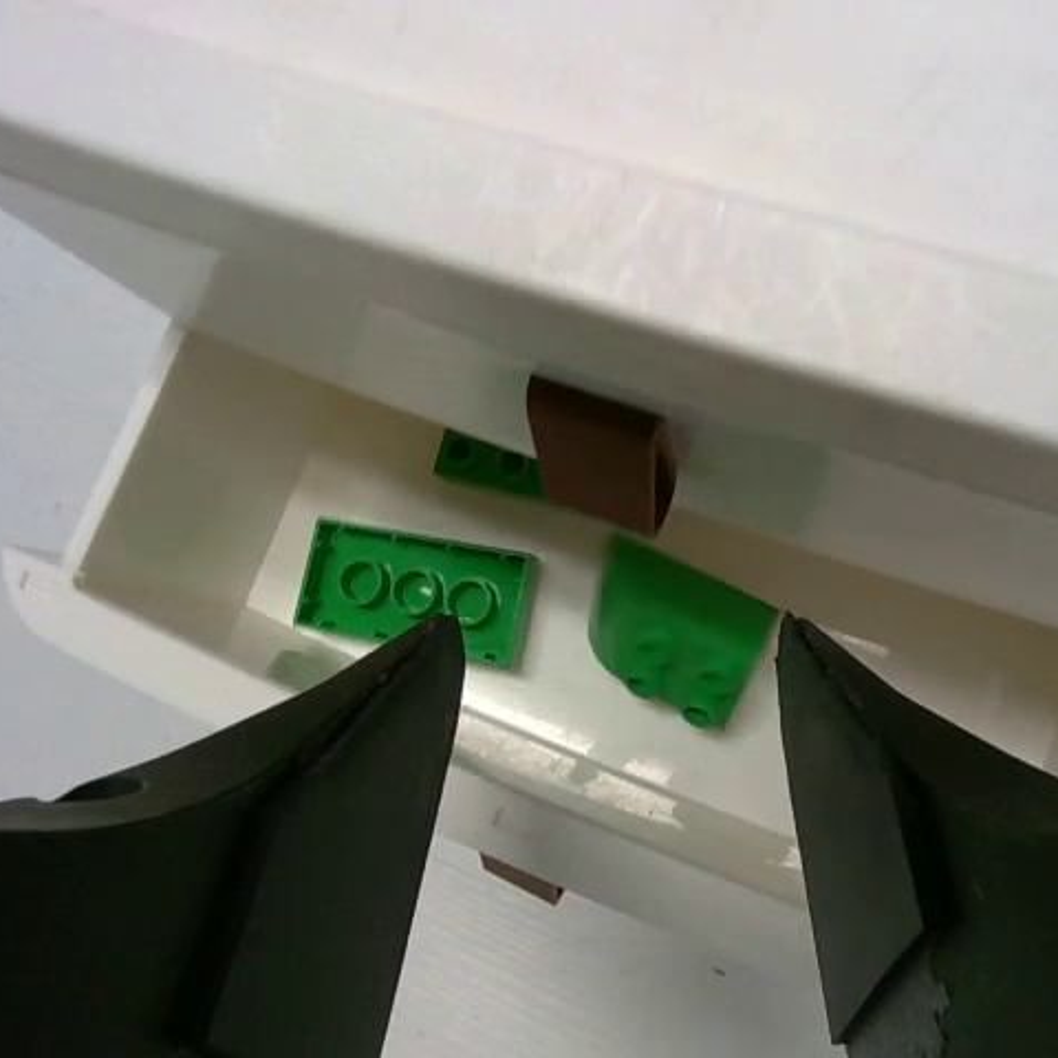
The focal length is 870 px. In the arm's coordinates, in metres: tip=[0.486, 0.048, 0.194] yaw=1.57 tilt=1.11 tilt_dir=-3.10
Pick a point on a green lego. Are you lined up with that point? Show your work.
Green lego: at (373, 583)
Spot straight below the gripper: (664, 674)
Error right in the picture: about -0.083 m
Error up in the picture: about 0.026 m
Picture right, in the arm's axes = (cos(yaw), sin(yaw)) = (cos(1.57), sin(1.57)) = (0.001, 1.000)
Picture up, in the arm's axes = (-sin(yaw), cos(yaw)) = (-1.000, 0.001)
Move = error right * picture right + error up * picture up = -0.083 * (0.001, 1.000) + 0.026 * (-1.000, 0.001) = (-0.026, -0.083) m
New position = tip + move = (0.486, 0.048) + (-0.026, -0.083) = (0.460, -0.035) m
Distance to move = sqrt((-0.026)^2 + (-0.083)^2) = 0.087 m
Lined up (within 0.02 m)? 0.087 >= 0.02, so no
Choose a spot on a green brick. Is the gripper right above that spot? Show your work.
Green brick: at (466, 461)
Spot straight below the gripper: (664, 674)
Error right in the picture: about -0.056 m
Error up in the picture: about 0.060 m
Picture right, in the arm's axes = (cos(yaw), sin(yaw)) = (cos(1.57), sin(1.57)) = (0.001, 1.000)
Picture up, in the arm's axes = (-sin(yaw), cos(yaw)) = (-1.000, 0.001)
Move = error right * picture right + error up * picture up = -0.056 * (0.001, 1.000) + 0.060 * (-1.000, 0.001) = (-0.060, -0.056) m
New position = tip + move = (0.486, 0.048) + (-0.060, -0.056) = (0.426, -0.008) m
Distance to move = sqrt((-0.060)^2 + (-0.056)^2) = 0.082 m
Lined up (within 0.02 m)? 0.082 >= 0.02, so no
